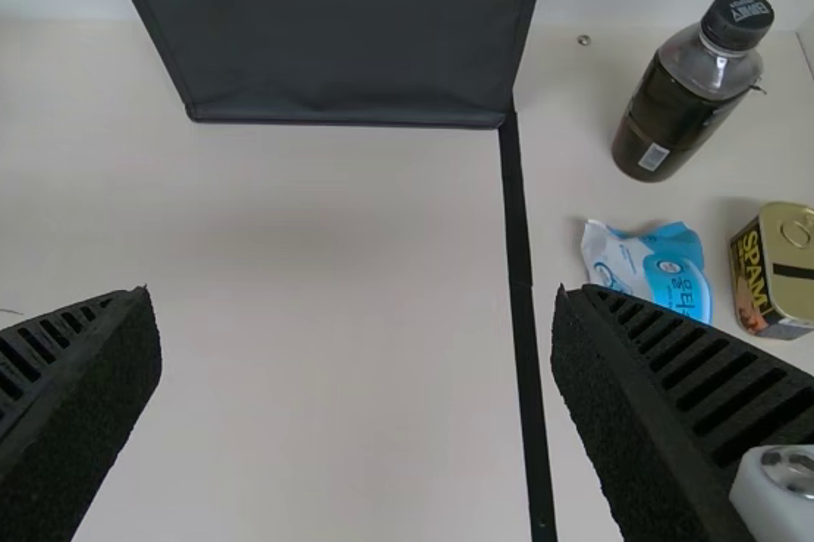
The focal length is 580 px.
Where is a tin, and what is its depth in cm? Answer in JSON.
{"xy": [788, 273], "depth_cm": 42.7}
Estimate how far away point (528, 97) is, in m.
0.55
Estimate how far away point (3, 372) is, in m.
0.08
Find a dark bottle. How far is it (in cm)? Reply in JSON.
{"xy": [682, 91], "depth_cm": 41.4}
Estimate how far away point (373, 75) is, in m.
0.48
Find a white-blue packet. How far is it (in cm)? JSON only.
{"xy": [651, 267], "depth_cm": 41.2}
